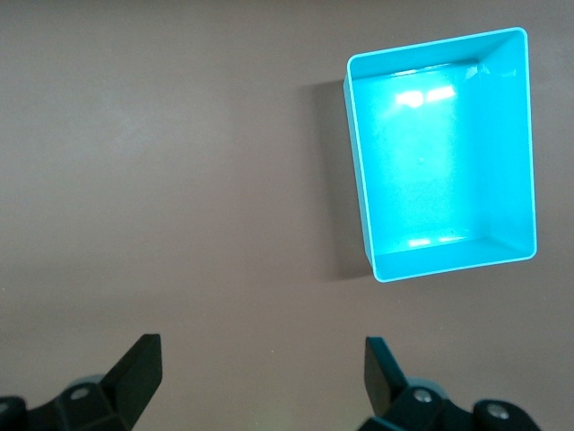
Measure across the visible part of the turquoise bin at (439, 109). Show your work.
Real size ≈ 32.6 cm
Edge pixels: (432, 41), (462, 268)
Size in pixels = √((462 - 432)² + (268 - 41)²) = 229 px
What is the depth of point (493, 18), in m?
0.554
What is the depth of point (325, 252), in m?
0.613
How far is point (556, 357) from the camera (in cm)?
64.4
